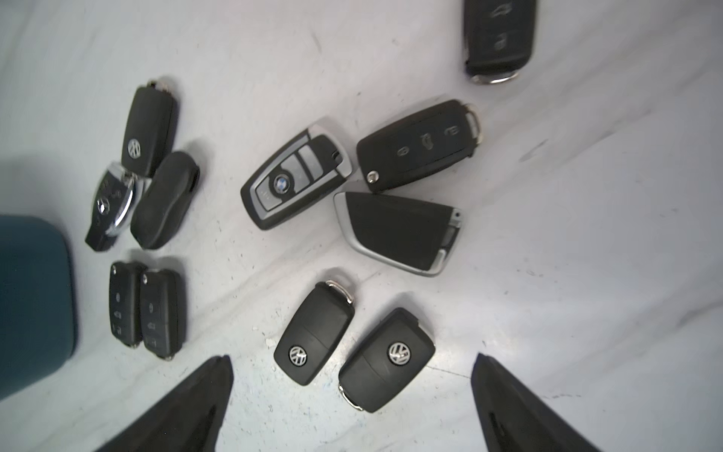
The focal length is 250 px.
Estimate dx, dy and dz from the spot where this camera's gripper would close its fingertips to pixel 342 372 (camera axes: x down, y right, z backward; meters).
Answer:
(0.037, -0.006, -0.068)

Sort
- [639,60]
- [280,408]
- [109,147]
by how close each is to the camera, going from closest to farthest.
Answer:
[639,60], [280,408], [109,147]

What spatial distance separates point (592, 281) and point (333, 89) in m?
0.19

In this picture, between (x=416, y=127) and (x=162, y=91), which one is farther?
(x=162, y=91)

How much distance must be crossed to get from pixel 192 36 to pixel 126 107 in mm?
84

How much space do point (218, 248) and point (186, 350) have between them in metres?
0.09

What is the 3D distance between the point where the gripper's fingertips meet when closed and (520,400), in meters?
0.05

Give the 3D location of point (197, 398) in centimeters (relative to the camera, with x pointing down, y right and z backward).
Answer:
(4.8, -4.6, -7.6)

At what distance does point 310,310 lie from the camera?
6.46 inches

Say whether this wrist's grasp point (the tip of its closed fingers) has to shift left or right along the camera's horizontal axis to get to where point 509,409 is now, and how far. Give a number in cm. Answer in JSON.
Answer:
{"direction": "right", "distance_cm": 4.7}

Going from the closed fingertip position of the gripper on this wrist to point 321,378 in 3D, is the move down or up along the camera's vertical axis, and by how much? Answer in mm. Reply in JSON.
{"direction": "down", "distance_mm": 51}

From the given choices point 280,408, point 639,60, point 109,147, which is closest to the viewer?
point 639,60

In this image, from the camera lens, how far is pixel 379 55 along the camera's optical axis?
16.2cm

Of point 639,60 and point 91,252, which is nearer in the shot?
point 639,60

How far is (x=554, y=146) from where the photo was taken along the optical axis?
13.9 centimetres

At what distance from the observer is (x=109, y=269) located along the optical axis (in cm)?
23.1

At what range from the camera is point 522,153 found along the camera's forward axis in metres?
0.14

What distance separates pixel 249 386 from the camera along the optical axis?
0.646 feet

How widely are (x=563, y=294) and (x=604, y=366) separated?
0.04m

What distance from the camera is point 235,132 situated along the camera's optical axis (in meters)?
0.19

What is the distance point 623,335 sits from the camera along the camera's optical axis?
0.13 meters

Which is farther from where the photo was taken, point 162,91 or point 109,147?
point 109,147

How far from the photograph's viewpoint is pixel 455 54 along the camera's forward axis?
15.0cm

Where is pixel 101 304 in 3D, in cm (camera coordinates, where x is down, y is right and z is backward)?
(6.8, -23.3, -23.6)

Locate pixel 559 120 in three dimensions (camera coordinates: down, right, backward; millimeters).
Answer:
(-54, 114, -138)

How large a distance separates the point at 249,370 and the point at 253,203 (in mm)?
123

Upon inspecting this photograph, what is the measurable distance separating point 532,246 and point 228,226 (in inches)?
8.08
